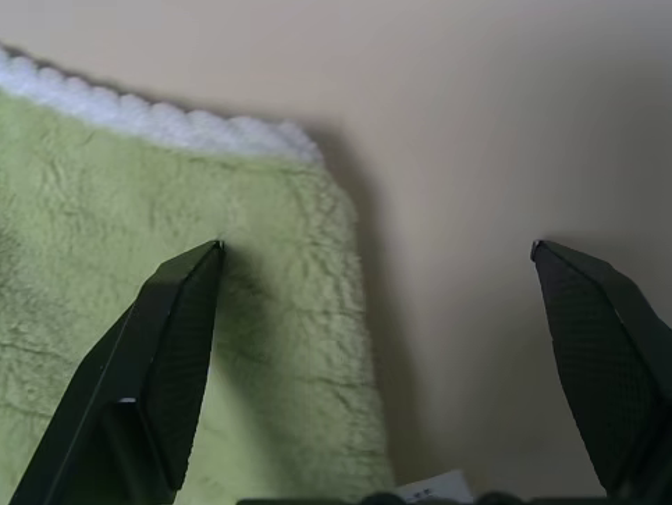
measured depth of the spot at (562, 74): 12.2 centimetres.
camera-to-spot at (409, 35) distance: 12.9 centimetres.
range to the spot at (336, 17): 13.2 centimetres.
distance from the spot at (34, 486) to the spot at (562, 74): 12.5 centimetres.
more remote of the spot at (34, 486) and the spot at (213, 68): The spot at (213, 68).
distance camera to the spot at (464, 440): 14.3 centimetres.
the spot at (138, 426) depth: 8.5 centimetres.
